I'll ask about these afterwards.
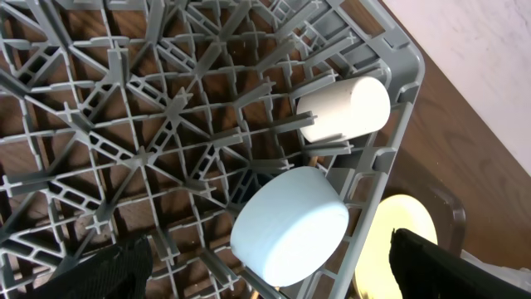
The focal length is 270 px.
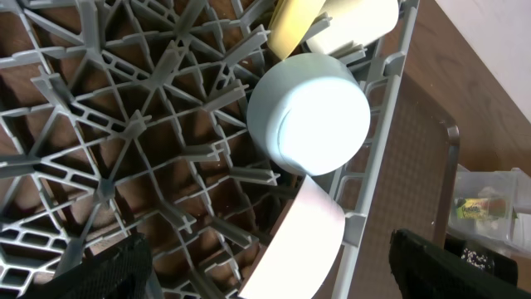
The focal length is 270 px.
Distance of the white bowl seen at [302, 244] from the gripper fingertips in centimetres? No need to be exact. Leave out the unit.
11
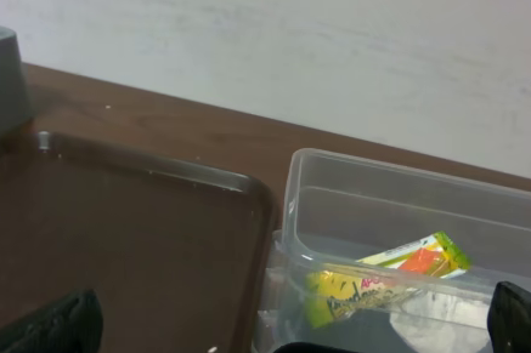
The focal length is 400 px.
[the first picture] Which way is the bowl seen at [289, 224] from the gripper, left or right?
right
